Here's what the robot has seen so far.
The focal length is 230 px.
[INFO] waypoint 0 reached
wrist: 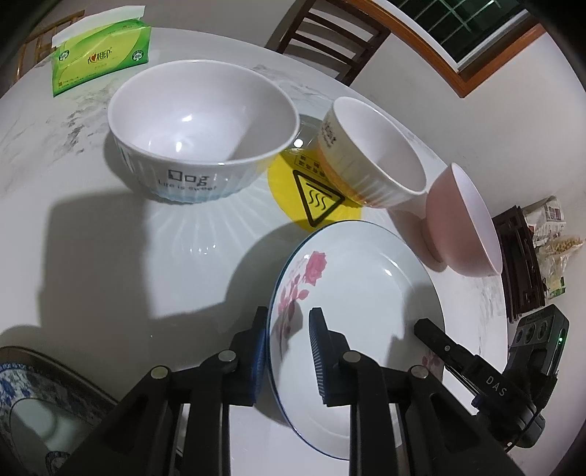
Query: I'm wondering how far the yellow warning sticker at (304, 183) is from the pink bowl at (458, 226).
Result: 16.1 centimetres.
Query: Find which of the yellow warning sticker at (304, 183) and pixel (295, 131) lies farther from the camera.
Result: The yellow warning sticker at (304, 183).
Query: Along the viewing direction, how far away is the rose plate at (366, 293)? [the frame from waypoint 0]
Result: 17.6 centimetres.
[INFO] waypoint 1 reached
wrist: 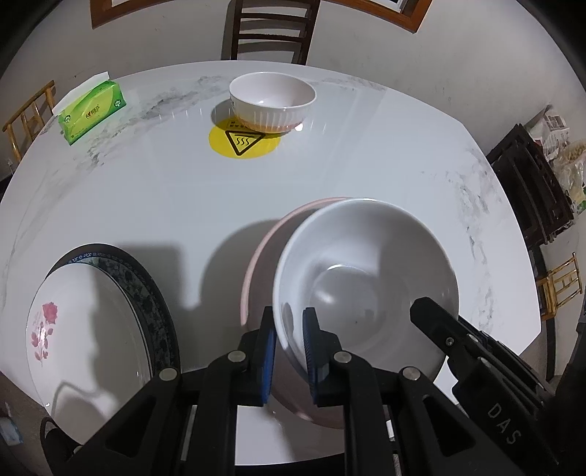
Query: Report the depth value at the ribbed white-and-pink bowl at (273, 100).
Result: 28.8 centimetres.
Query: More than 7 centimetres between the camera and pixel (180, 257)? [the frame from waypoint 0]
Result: Yep.
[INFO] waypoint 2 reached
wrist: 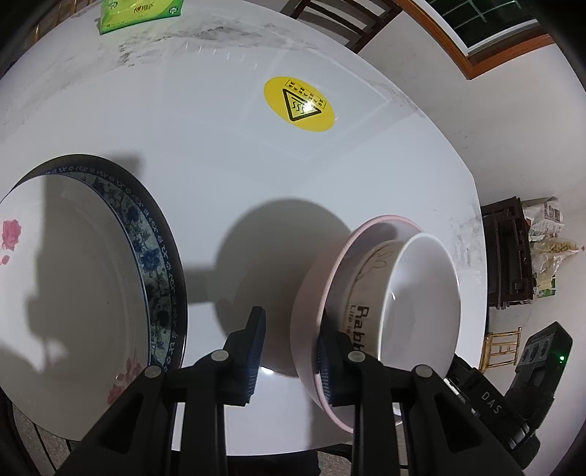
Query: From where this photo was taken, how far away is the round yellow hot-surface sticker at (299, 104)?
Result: 22.8 centimetres.
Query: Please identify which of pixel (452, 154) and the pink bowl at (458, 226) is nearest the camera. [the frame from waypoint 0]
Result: The pink bowl at (458, 226).
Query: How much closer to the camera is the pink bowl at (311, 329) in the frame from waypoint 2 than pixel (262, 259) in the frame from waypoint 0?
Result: 5.0 centimetres.
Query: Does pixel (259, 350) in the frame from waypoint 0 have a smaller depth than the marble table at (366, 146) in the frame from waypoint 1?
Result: Yep.
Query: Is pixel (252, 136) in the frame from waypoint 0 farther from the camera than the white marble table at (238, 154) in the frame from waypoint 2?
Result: Nope.
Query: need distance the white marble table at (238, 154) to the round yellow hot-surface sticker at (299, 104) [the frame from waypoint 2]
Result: 11.7 centimetres.
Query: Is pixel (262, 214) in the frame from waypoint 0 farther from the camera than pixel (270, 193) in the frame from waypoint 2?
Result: Nope.
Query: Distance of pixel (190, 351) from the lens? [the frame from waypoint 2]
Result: 14.0 centimetres.
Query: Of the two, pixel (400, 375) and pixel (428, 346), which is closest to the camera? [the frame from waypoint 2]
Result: Pixel (400, 375).
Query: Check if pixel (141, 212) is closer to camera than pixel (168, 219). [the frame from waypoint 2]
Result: Yep.
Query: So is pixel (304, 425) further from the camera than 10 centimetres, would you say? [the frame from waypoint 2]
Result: Yep.
